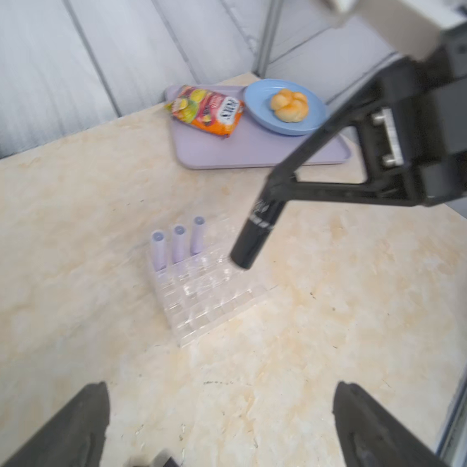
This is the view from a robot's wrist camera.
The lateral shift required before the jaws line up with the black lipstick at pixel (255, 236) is 2.8 centimeters to the right.
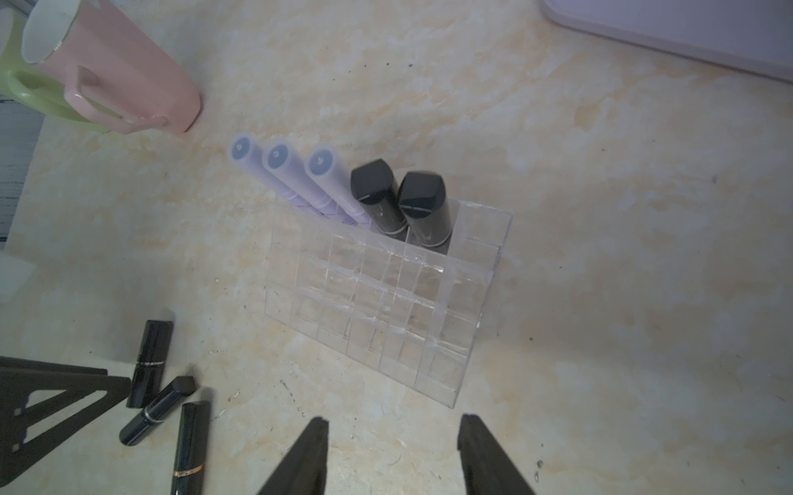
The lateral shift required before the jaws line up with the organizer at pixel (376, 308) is 1.4 centimeters to the left.
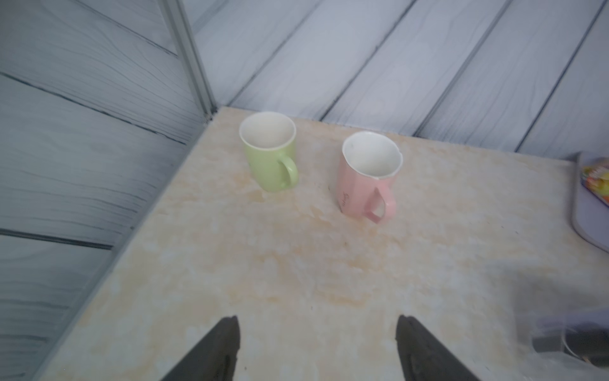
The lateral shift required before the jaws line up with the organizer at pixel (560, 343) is 26.6 centimeters to the right.
